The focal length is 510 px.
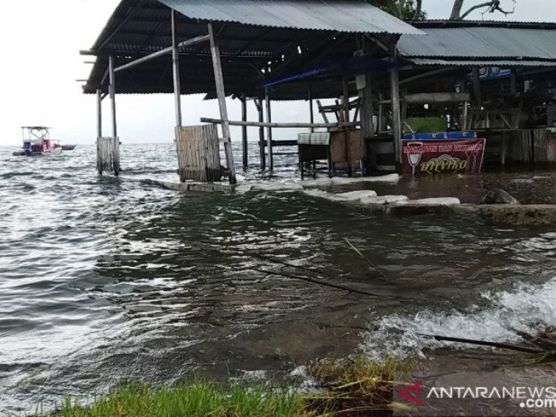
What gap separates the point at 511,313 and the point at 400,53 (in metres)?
13.3

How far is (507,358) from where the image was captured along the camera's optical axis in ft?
11.3

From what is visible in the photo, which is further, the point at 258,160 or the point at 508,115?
the point at 258,160

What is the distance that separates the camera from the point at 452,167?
15.8m

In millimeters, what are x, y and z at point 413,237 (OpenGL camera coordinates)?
(1997, -434, -7534)

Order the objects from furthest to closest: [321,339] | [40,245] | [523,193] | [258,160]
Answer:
1. [258,160]
2. [523,193]
3. [40,245]
4. [321,339]

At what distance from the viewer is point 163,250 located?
7.43 meters

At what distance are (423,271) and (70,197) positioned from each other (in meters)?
12.4

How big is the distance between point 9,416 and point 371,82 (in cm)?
1669

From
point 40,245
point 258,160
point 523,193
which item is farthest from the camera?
point 258,160

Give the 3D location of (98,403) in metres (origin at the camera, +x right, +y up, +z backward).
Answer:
(-0.90, -0.98, -2.58)

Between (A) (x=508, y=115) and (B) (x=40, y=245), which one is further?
(A) (x=508, y=115)

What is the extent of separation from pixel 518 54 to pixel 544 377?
17126 millimetres

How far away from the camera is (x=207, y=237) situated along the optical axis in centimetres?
829

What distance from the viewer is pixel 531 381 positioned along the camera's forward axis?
2.91 metres

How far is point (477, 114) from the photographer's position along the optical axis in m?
17.6

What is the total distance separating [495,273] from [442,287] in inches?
33.5

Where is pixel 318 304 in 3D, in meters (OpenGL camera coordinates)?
(0.37, -0.88, -4.71)

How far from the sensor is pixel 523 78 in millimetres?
21515

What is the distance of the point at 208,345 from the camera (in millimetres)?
3904

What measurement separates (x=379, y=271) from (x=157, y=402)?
3721 millimetres

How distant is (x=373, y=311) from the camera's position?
174 inches

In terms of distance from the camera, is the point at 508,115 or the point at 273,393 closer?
the point at 273,393
